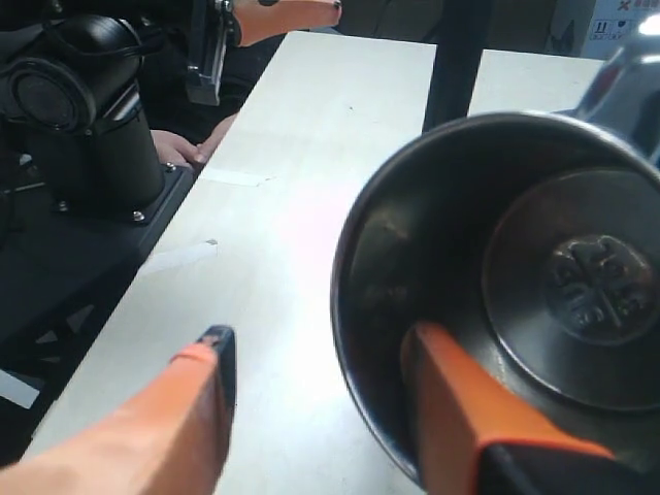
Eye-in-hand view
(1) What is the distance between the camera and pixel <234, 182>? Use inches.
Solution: 21.0 inches
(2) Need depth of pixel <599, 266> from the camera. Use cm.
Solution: 14.2 centimeters
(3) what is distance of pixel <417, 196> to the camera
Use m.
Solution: 0.133 meters
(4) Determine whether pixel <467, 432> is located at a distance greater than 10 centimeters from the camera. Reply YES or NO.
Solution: NO
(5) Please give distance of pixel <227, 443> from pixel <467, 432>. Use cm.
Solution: 5.4 centimeters
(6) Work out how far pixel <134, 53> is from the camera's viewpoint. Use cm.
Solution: 39.2 centimeters
